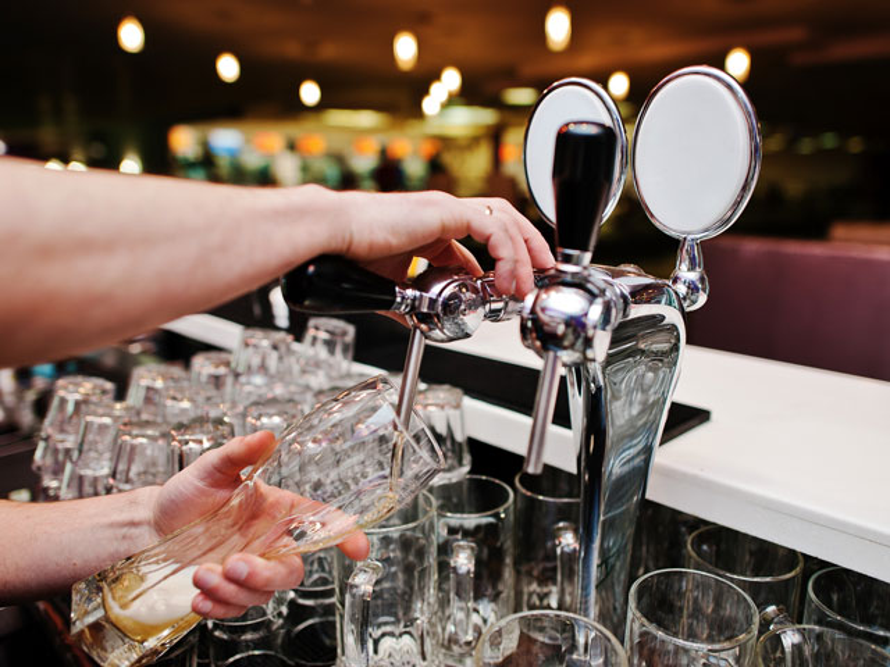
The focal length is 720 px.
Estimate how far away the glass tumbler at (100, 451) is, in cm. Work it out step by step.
Edge pixels: (110, 403), (83, 498)
Physical span ~ 14.1 cm
Span in the image = sqrt((110 - 83)**2 + (498 - 403)**2) = 99 px
Depth = focal length * physical span / span in the image = 720 * 14.1 / 99 = 102.5 cm
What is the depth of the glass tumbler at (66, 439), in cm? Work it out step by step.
Edge pixels: (108, 380), (39, 498)
Physical span ~ 21.7 cm
Span in the image = sqrt((108 - 39)**2 + (498 - 380)**2) = 137 px
Depth = focal length * physical span / span in the image = 720 * 21.7 / 137 = 114.0 cm
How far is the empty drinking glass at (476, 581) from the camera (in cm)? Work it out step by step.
Edge pixels: (456, 480), (470, 666)
Physical span ~ 20.6 cm
Span in the image = sqrt((470 - 456)**2 + (666 - 480)**2) = 187 px
Depth = focal length * physical span / span in the image = 720 * 20.6 / 187 = 79.3 cm
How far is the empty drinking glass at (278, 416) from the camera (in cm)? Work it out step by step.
Edge pixels: (242, 413), (312, 404)
Physical span ~ 9.3 cm
Span in the image = sqrt((312 - 242)**2 + (413 - 404)**2) = 71 px
Depth = focal length * physical span / span in the image = 720 * 9.3 / 71 = 94.3 cm
